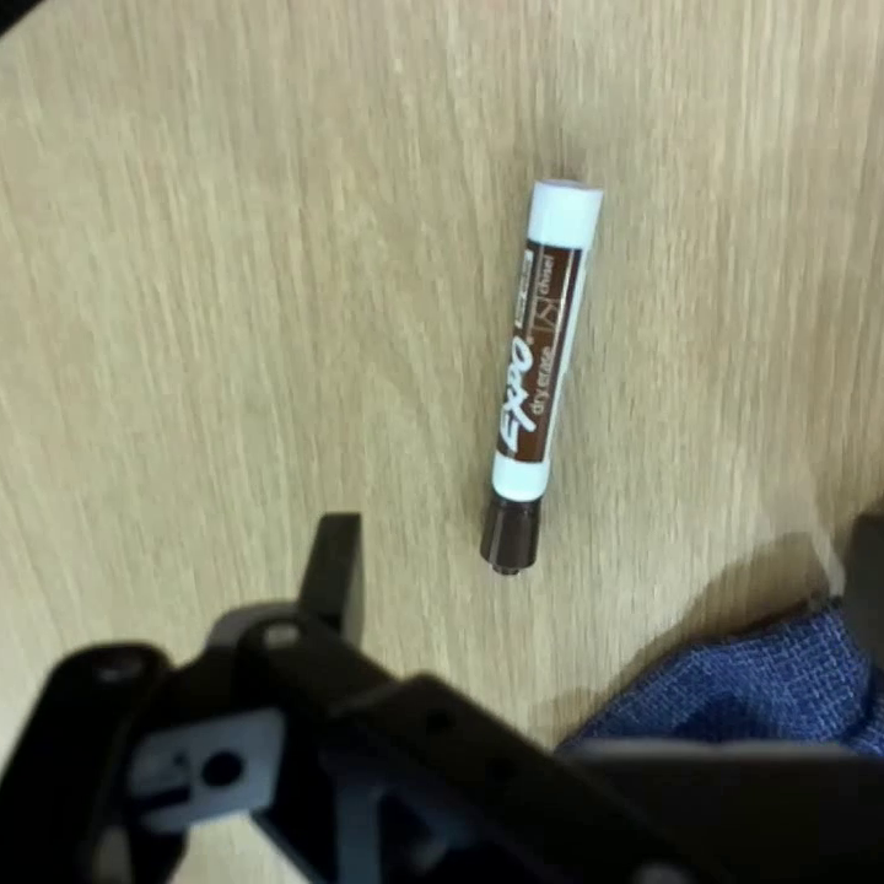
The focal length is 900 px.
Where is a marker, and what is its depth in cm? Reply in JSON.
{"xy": [565, 204], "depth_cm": 23.4}
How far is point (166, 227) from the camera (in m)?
0.254
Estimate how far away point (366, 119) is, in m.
0.242
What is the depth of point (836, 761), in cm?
9.6
